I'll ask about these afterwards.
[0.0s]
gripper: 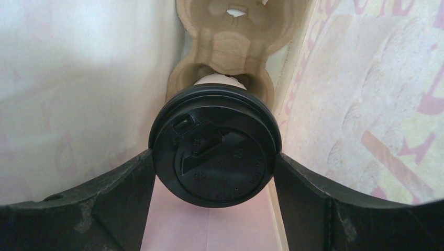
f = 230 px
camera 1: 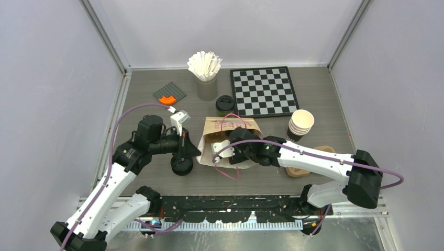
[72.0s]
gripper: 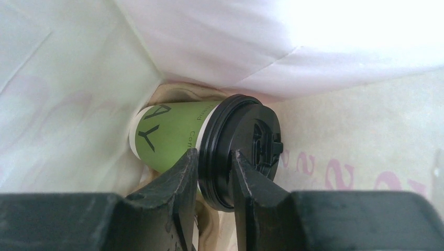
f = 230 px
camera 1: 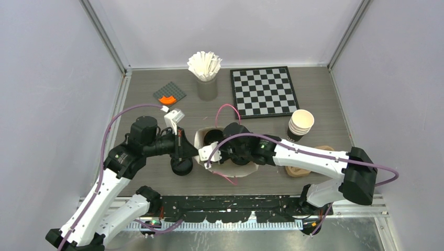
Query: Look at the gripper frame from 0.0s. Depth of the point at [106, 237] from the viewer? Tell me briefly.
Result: Approximately 8.1 cm.
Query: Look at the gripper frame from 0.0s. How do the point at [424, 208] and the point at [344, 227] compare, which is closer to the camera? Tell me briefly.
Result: The point at [424, 208] is closer.
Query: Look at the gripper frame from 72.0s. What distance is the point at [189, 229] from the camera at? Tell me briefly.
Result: I'd say 10.1 cm.
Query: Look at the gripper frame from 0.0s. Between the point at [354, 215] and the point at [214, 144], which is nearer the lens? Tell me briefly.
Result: Pretty sure it's the point at [354, 215].
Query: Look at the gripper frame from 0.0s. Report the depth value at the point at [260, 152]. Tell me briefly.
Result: 13.7 cm or so.
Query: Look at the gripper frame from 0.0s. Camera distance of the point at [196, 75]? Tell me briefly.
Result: The point at [196, 75] sits about 26.3 cm away.
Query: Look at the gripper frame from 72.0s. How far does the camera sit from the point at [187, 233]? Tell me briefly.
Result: The camera is 9.6 cm from the point at [187, 233].
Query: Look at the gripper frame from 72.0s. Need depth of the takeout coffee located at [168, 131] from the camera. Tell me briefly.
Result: 17.4 cm, roughly.
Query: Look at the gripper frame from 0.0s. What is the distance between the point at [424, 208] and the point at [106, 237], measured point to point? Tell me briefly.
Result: Looks like 9.2 cm.
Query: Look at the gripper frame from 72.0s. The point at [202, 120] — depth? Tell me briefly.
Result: It's about 15.5 cm away.
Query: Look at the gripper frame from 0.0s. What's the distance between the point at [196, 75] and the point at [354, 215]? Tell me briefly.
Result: 22.9 cm
